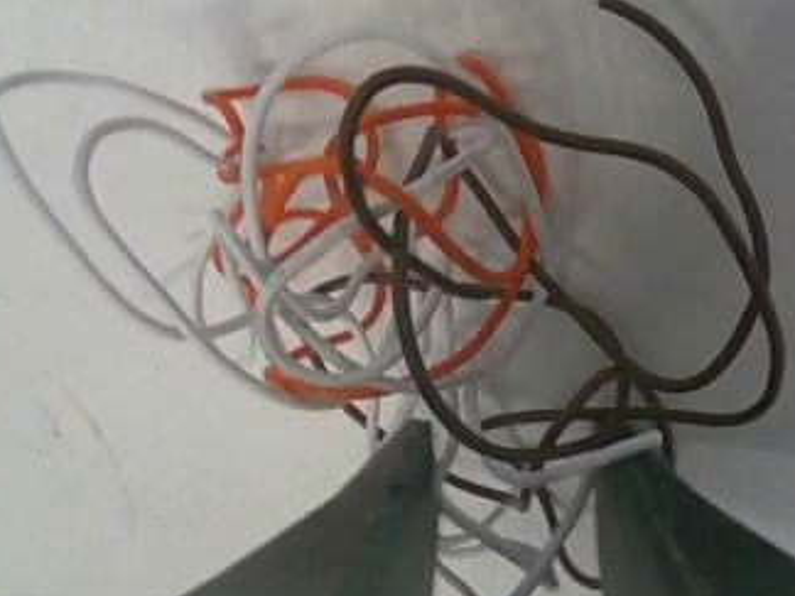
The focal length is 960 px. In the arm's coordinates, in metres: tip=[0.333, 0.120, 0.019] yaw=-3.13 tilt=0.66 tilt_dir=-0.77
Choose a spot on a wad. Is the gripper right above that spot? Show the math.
Wad: pixel (398, 251)
Where the gripper would land: (514, 437)
Gap right in the image ≈ -0.012 m
Gap up in the image ≈ 0.032 m
Image right, in the arm's axes = (cos(yaw), sin(yaw)) = (cos(-3.13), sin(-3.13)) = (-1.000, -0.012)
Image up, in the arm's axes = (-sin(yaw), cos(yaw)) = (0.012, -1.000)
Move = gap right × image right + gap up × image up = -0.012 × (-1.000, -0.012) + 0.032 × (0.012, -1.000) = (0.012, -0.032) m
New position = tip + move = (0.333, 0.120) + (0.012, -0.032) = (0.345, 0.088) m
Length of the move = √(0.012² + (-0.032)²) = 0.034 m
Lined up (within 0.02 m)? 0.034 ≥ 0.02, so no
